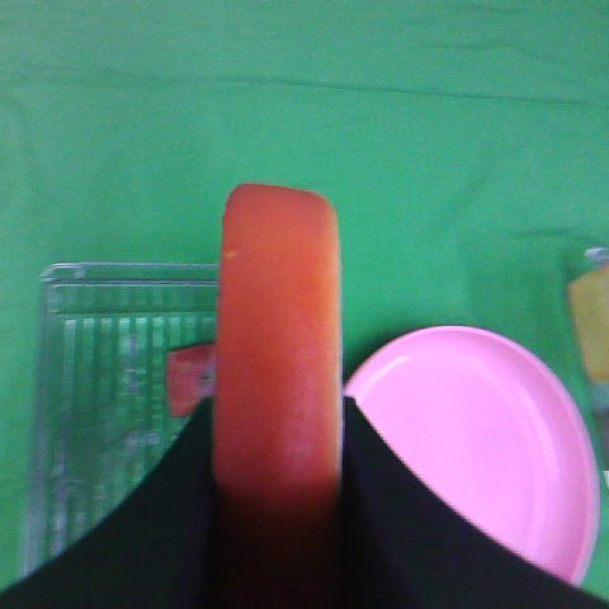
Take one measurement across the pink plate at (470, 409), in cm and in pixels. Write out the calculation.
Real size: about 19.2 cm
Edge pixels: (396, 340), (596, 529)
Size in pixels = sqrt((596 - 396)^2 + (529 - 340)^2) = 275 px
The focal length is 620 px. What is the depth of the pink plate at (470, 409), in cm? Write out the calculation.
Depth = focal length * real size / size in pixels = 620 * 19.2 / 275 = 43.3 cm
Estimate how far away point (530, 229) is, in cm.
53.6
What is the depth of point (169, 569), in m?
0.066
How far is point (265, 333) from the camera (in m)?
0.090
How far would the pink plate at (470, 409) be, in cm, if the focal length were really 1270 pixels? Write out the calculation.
Depth = focal length * real size / size in pixels = 1270 * 19.2 / 275 = 88.7 cm
